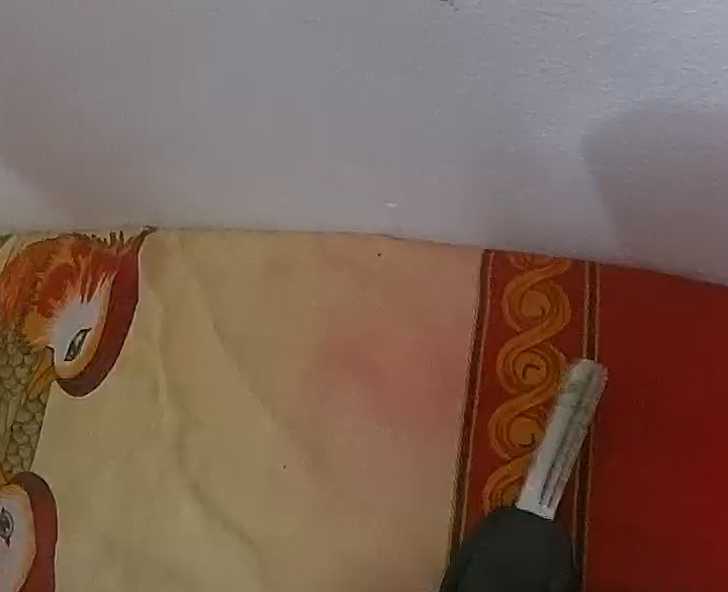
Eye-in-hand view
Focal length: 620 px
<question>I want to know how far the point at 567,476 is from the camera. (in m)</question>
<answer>0.117 m</answer>
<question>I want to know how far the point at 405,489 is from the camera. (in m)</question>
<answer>0.127 m</answer>
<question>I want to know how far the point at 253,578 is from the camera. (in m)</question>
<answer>0.126 m</answer>
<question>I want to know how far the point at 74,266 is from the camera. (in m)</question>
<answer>0.199 m</answer>
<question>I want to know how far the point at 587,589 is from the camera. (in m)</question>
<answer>0.105 m</answer>
